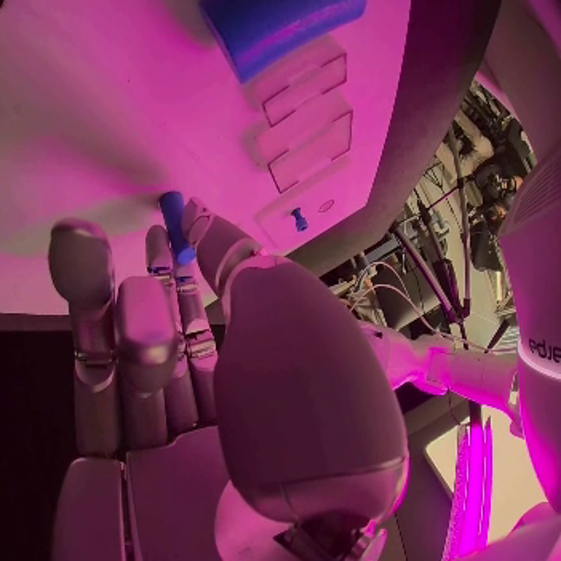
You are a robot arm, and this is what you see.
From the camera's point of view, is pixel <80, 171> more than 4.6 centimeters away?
yes
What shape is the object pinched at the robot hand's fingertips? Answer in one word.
Cylinder
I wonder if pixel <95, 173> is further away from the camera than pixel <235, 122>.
no
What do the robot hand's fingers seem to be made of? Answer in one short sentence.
They seem to be made of hard plastic or metal.
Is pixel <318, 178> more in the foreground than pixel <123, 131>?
no
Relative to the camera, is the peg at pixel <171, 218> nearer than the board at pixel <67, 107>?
no
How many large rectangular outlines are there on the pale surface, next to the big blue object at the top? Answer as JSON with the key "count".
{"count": 2}
